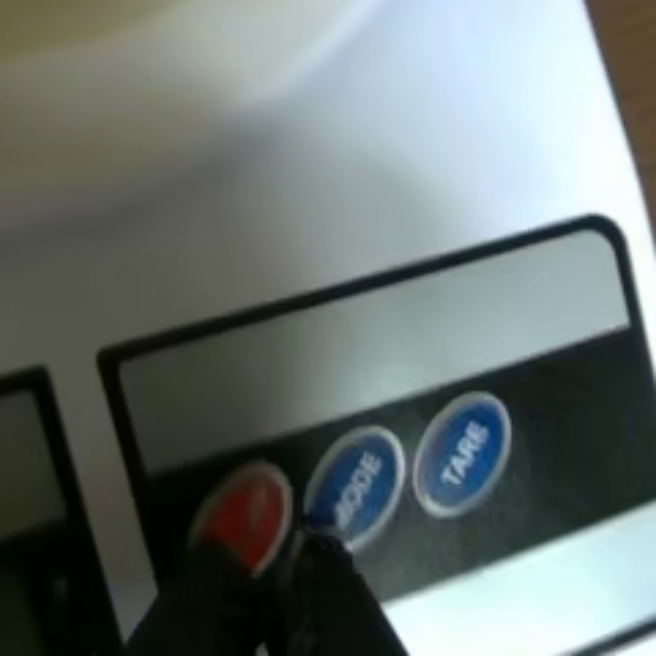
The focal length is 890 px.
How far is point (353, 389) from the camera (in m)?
0.106
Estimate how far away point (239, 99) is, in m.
0.103
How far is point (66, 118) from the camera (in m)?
0.098
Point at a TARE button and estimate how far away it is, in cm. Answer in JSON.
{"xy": [463, 452], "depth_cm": 10.9}
